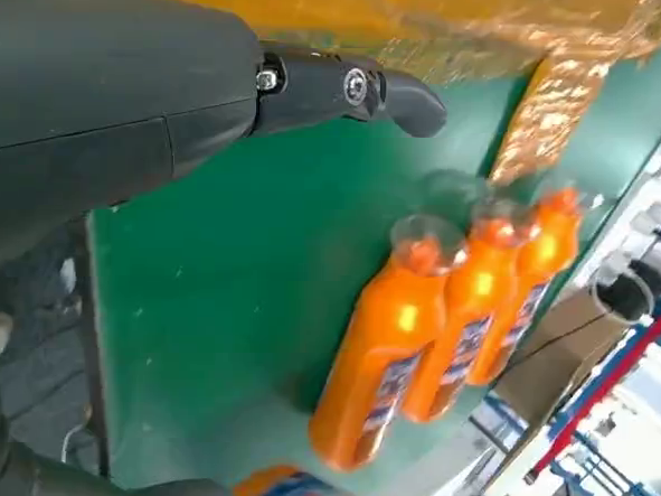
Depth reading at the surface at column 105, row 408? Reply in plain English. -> I'd say 303 mm.
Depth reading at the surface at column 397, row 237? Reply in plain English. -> I'd say 386 mm.
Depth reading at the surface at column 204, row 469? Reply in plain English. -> I'd say 435 mm.
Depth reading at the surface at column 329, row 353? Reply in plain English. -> I'd say 459 mm.
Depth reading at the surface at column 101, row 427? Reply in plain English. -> I'd say 316 mm.
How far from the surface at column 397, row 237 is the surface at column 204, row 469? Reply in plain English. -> I'd say 276 mm.
